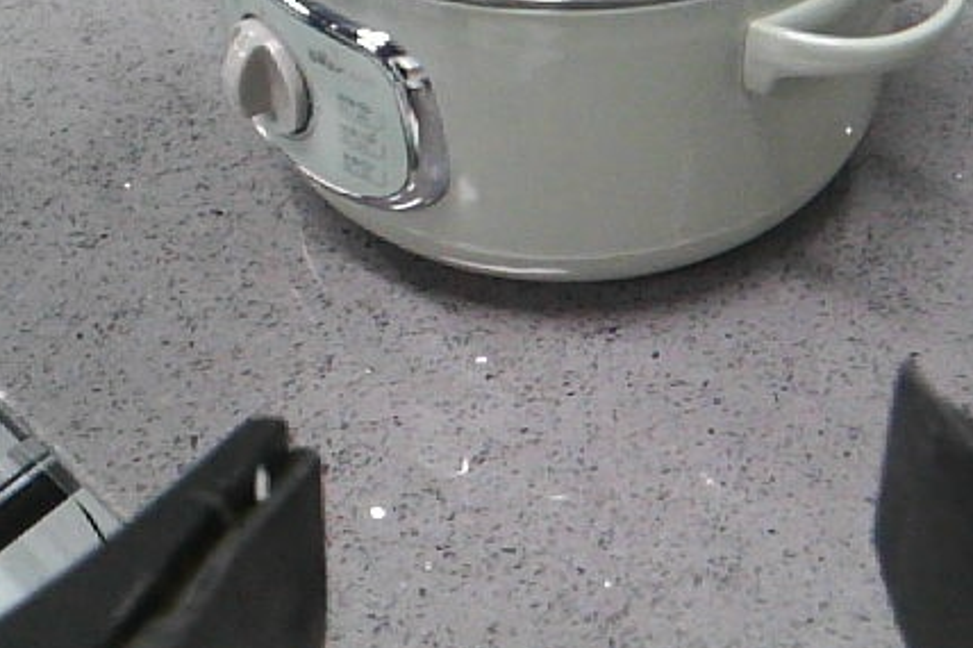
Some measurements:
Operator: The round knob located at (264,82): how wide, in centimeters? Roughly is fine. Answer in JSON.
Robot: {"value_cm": 3}
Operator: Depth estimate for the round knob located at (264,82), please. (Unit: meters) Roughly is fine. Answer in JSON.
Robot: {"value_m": 0.35}
